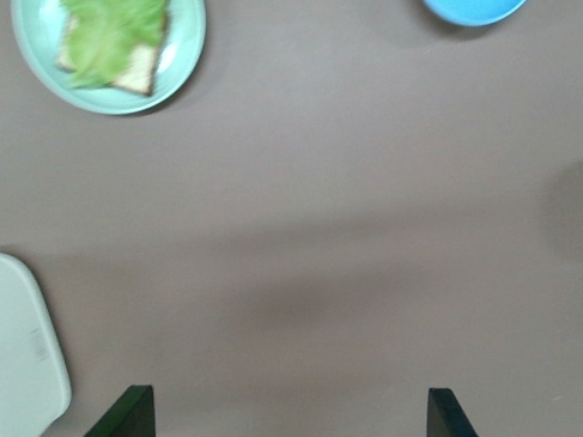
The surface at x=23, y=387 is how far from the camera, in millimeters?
528
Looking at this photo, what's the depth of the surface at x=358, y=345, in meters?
0.592
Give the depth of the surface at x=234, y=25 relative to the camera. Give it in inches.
20.8
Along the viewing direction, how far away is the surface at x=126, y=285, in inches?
23.3
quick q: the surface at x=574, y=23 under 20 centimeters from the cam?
no
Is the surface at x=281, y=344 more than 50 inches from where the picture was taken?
no
